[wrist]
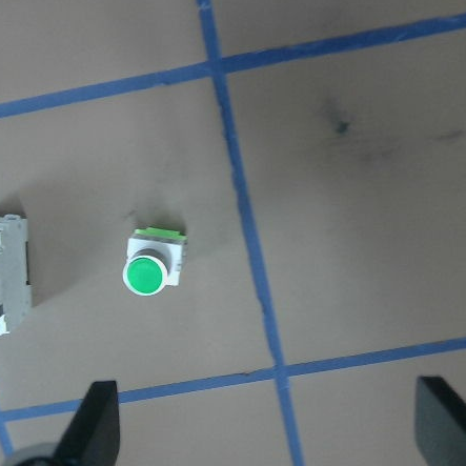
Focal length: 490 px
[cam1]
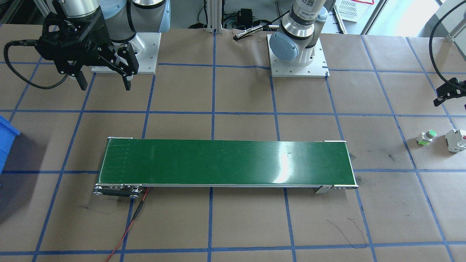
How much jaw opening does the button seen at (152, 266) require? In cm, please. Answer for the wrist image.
3
